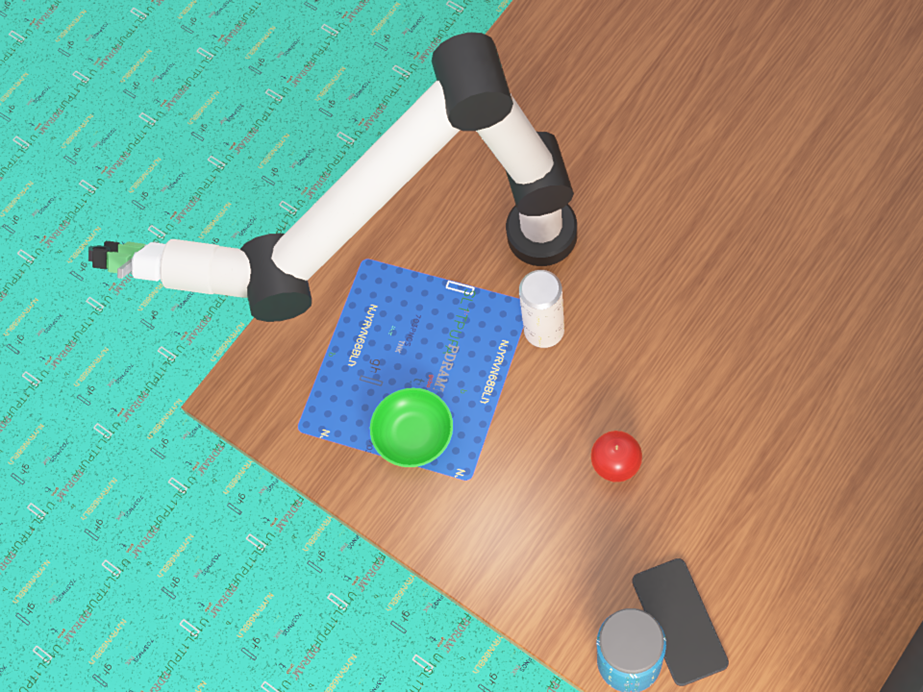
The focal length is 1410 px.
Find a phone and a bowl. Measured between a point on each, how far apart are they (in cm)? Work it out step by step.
Phone: pixel (681, 622), depth: about 169.1 cm
Bowl: pixel (411, 427), depth: about 182.1 cm
Offset in the image plane: about 39.9 cm
Depth offset = 182.1 - 169.1 = 13.0 cm
Distance = sqrt(offset in the image plane^2 + depth offset^2) = sqrt(39.9^2 + 13.0^2) = 42.0 cm
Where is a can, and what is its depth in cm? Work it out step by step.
Position in the image: (542, 308)
Edge pixels: (521, 310), (562, 307)
Apparent size = sqrt((562 - 521)^2 + (310 - 307)^2) = 41 px
True size: about 5.1 cm
Depth = focal length * true size / apparent size = 1410 * 5.1 / 41 = 175.4 cm
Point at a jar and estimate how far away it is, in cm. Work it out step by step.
Position in the image: (630, 650)
Edge pixels: (597, 650), (664, 650)
Apparent size = 664 - 597 = 67 px
True size: about 7.4 cm
Depth = focal length * true size / apparent size = 1410 * 7.4 / 67 = 155.7 cm
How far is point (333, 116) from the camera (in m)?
2.80
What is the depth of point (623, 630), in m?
1.57
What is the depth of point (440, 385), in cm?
184.3
